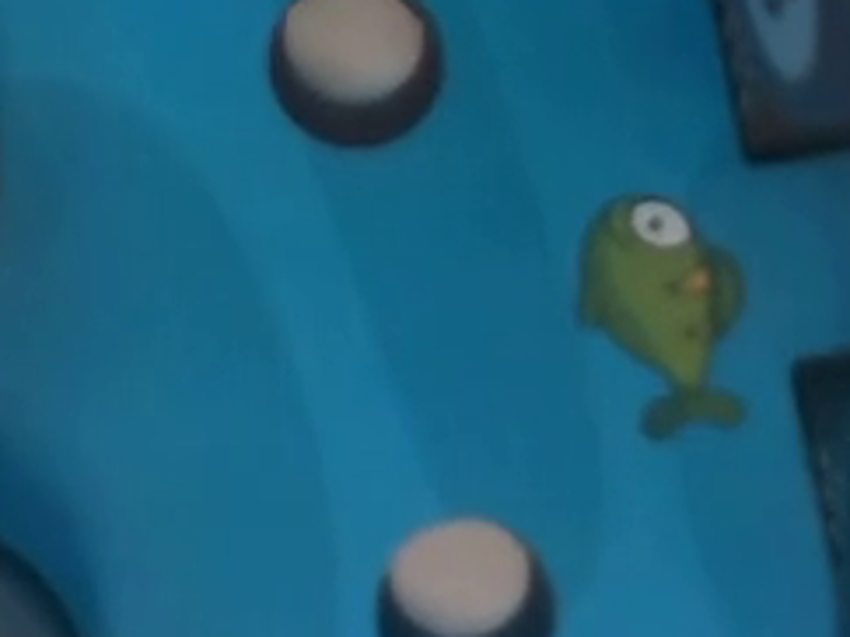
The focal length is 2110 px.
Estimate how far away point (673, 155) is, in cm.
14.9
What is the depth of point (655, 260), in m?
0.148
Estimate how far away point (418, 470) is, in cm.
14.5
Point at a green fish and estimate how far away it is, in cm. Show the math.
Pixel: (659, 292)
Edge pixels: (661, 201), (661, 439)
Size in the image = 439 − 201 = 238 px
Physical size ≈ 1.7 cm
Distance from the camera = focal length × physical size ÷ size in the image = 2110 × 1.7 ÷ 238 = 15.1 cm
